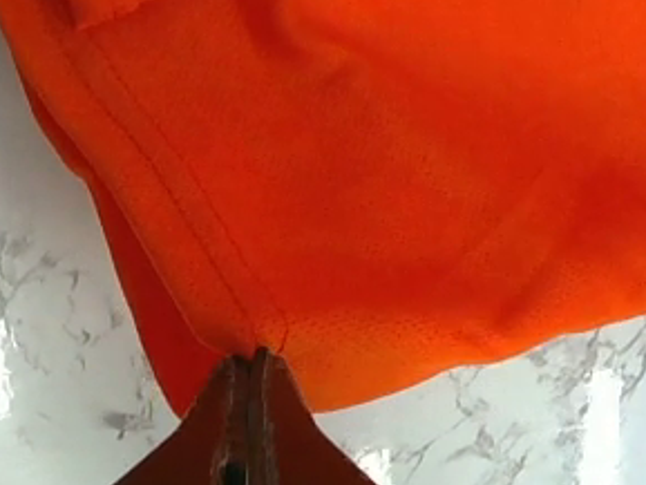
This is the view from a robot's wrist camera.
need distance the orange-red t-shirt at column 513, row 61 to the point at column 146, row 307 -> About 10.9cm.
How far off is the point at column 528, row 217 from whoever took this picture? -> I'd estimate 23.0cm.
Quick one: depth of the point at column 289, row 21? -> About 19.7cm.
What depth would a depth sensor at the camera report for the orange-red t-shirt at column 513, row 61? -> Roughly 22.5cm.
